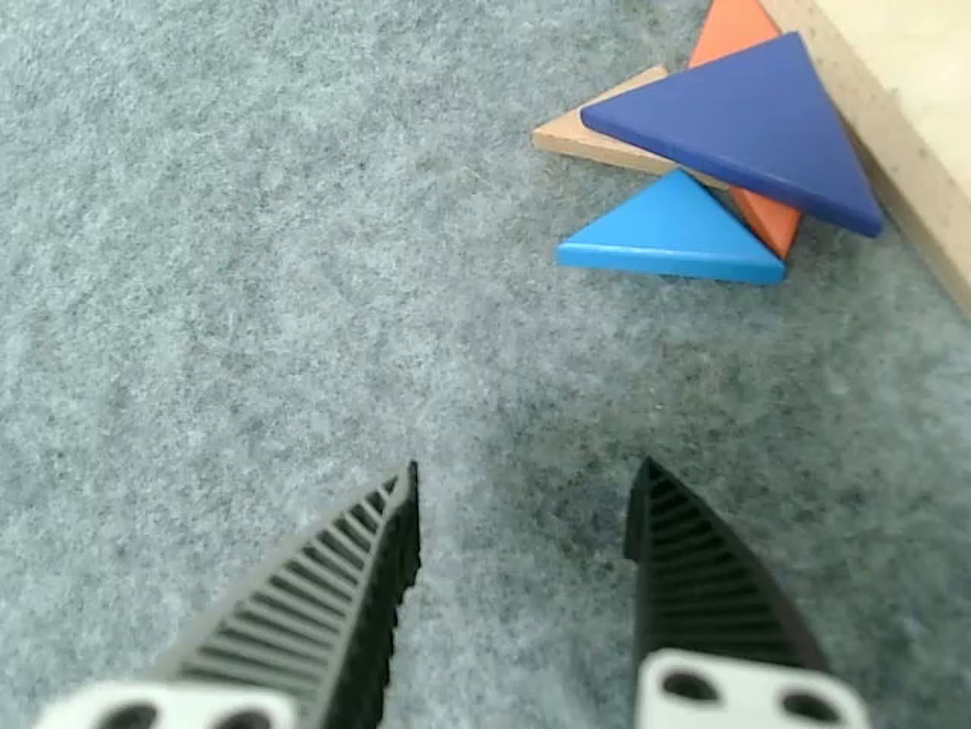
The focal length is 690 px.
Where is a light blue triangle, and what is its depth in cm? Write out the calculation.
Position in the image: (672, 228)
Edge pixels: (670, 273), (680, 170)
Span in the image = √((680 − 670)² + (273 − 170)²) = 103 px
Actual span ≈ 2.2 cm
Depth = focal length × actual span ÷ span in the image = 690 × 2.2 ÷ 103 = 14.7 cm
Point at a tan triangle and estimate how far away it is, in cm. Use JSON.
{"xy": [565, 135], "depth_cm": 15.3}
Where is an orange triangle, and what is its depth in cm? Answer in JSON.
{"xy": [725, 38], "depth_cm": 14.4}
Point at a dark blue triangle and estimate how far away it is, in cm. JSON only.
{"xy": [750, 117], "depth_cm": 13.3}
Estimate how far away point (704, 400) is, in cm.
13.7
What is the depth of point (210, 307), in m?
0.180
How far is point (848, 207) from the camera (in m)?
0.123
